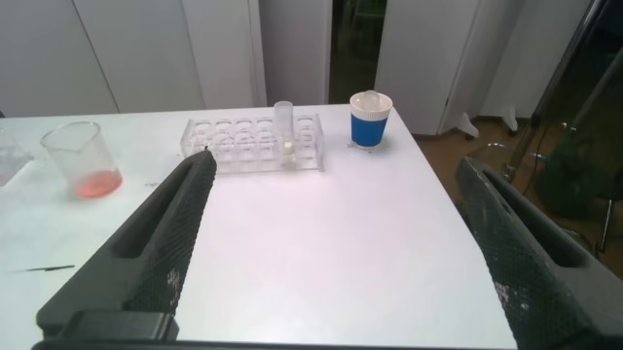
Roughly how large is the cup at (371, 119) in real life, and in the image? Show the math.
Physical size: about 10.4 cm
Edge pixels: (371, 90), (371, 146)
Size in the image = 146 - 90 = 56 px
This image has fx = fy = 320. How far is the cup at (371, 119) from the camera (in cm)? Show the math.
Distance = focal length * physical size / size in the image = 320 * 10.4 / 56 = 59.4 cm
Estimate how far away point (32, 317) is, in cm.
36.9
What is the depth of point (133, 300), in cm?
6.7
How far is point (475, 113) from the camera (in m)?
1.959
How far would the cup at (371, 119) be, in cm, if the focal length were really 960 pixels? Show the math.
Distance = focal length * physical size / size in the image = 960 * 10.4 / 56 = 178.3 cm
